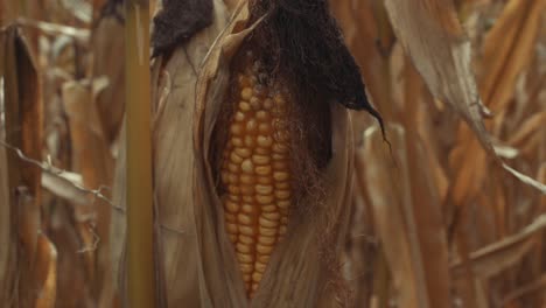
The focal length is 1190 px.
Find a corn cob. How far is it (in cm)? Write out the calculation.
Pixel: (256, 172)
Edge pixels: (251, 295), (258, 62)
Span in the image = sqrt((258 - 251)^2 + (295 - 62)^2) = 233 px
Actual span ≈ 14.0 cm
Depth = focal length * actual span / span in the image = 1190 * 14.0 / 233 = 71.5 cm
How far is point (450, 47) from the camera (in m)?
0.840
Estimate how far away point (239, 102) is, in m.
0.712
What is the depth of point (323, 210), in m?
0.728
